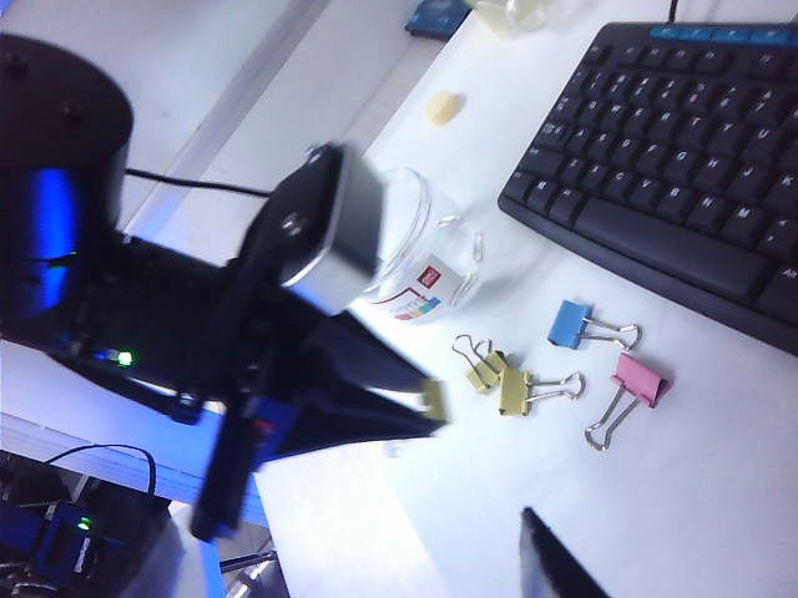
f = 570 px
Would taping a card over the left half of the image leave the pink clip at (632, 376) mostly uncovered?
A) yes
B) no
Answer: A
If you had to point to where the pink clip at (632, 376) is, would you point left or right of centre?
A) left
B) right
Answer: B
